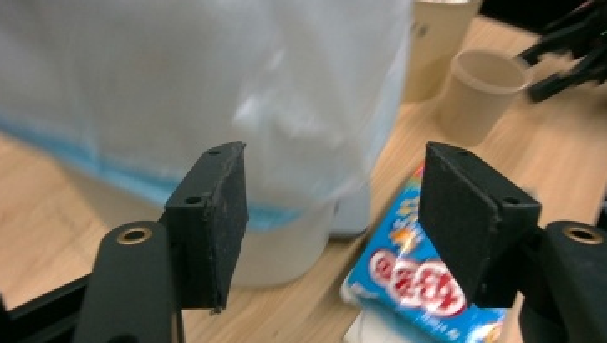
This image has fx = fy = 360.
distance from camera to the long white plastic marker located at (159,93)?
I can't spot any long white plastic marker.
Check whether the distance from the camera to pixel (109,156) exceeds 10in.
no
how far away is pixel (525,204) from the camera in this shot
3.0in
